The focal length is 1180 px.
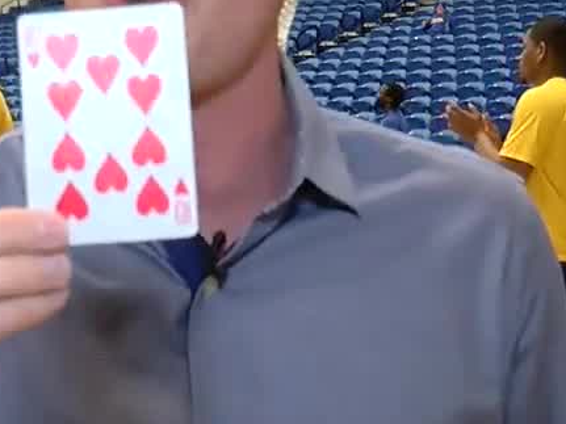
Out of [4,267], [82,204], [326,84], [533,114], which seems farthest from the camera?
[326,84]

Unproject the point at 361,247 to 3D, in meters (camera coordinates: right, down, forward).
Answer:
(0.07, 0.03, 1.18)

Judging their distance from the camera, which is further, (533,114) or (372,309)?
(533,114)

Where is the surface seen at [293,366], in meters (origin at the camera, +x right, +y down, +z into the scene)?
(0.01, 0.14, 1.10)

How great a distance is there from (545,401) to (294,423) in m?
0.27

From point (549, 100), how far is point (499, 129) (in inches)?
260

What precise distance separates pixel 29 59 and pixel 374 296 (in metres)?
0.43

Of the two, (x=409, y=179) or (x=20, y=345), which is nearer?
(x=20, y=345)

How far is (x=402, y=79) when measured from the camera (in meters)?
13.6

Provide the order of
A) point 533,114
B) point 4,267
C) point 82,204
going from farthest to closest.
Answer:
point 533,114 → point 82,204 → point 4,267

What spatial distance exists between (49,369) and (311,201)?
0.31 meters

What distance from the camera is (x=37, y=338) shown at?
1041mm

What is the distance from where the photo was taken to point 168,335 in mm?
1087

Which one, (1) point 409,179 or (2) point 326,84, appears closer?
(1) point 409,179

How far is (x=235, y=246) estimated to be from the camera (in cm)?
115

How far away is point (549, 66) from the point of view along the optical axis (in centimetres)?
471

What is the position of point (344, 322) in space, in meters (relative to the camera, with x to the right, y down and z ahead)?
(0.05, 0.10, 1.13)

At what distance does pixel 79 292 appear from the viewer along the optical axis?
1.08 m

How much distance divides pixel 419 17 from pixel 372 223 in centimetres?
1670

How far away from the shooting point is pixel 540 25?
15.3 feet

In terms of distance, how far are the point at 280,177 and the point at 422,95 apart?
11665mm

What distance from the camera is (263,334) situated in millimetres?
1101

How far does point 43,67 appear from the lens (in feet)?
3.02
